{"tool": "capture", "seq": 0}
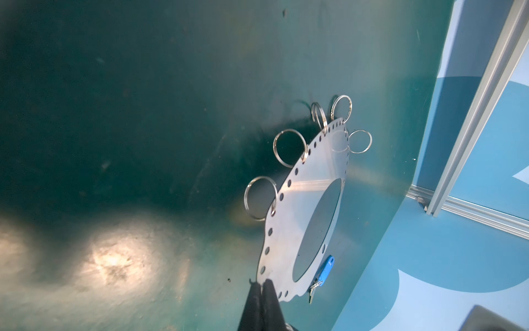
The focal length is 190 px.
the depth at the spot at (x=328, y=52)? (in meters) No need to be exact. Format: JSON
{"answer_m": 0.13}

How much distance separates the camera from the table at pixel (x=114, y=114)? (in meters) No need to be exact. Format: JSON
{"answer_m": 0.07}

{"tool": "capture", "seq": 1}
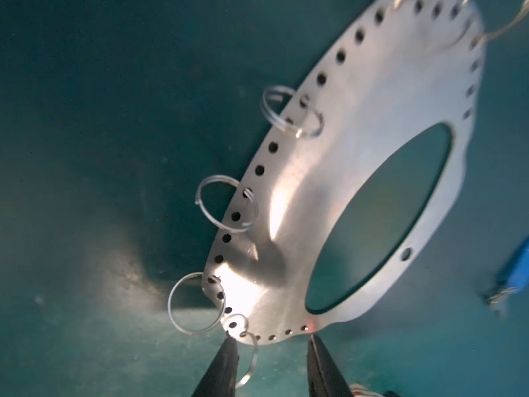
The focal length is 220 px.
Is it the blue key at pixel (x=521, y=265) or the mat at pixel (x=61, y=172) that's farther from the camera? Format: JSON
{"answer": "blue key"}

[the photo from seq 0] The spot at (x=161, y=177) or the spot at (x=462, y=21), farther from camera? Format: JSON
{"answer": "spot at (x=462, y=21)"}

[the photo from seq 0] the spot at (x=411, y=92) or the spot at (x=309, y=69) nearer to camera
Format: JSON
{"answer": "spot at (x=309, y=69)"}

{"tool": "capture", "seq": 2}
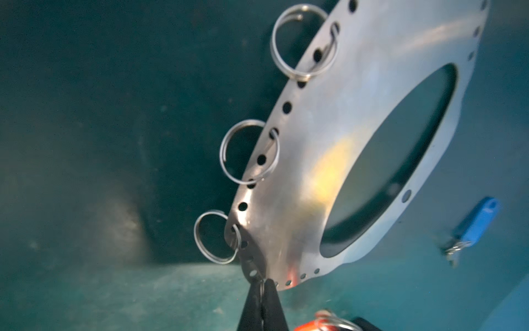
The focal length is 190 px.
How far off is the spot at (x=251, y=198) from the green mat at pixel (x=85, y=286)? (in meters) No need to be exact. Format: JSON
{"answer_m": 0.08}

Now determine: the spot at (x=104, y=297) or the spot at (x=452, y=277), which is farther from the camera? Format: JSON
{"answer": "spot at (x=452, y=277)"}

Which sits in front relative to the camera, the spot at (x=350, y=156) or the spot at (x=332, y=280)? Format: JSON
{"answer": "spot at (x=350, y=156)"}

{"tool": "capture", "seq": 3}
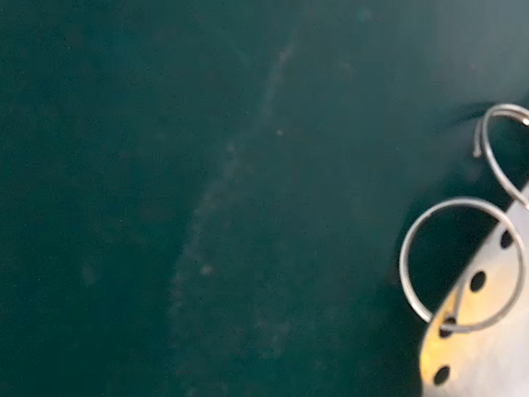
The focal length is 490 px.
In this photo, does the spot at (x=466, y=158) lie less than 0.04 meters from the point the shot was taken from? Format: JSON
{"answer": false}

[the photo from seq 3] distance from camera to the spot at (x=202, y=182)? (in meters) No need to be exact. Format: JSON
{"answer_m": 0.07}

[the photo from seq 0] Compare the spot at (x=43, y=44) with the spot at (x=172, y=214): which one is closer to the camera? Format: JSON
{"answer": "spot at (x=43, y=44)"}

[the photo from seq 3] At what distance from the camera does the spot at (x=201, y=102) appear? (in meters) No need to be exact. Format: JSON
{"answer_m": 0.07}

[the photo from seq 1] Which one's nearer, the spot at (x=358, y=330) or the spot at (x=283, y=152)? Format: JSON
{"answer": "spot at (x=283, y=152)"}

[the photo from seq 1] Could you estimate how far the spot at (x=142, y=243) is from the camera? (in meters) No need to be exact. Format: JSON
{"answer_m": 0.09}

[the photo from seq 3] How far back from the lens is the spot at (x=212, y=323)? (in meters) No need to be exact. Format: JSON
{"answer_m": 0.08}

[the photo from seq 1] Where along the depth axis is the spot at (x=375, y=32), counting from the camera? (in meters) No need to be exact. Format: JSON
{"answer_m": 0.09}

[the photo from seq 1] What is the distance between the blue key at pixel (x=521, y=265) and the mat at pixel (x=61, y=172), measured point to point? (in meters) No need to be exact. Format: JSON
{"answer_m": 0.30}

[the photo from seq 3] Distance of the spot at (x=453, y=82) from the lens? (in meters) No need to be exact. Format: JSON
{"answer_m": 0.08}

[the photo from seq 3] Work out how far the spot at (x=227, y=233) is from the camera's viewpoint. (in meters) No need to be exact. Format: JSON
{"answer_m": 0.08}

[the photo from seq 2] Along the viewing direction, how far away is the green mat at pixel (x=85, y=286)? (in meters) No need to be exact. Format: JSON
{"answer_m": 0.08}

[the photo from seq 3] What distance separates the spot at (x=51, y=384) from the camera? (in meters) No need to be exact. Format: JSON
{"answer_m": 0.08}

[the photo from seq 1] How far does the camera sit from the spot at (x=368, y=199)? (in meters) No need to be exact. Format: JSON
{"answer_m": 0.11}

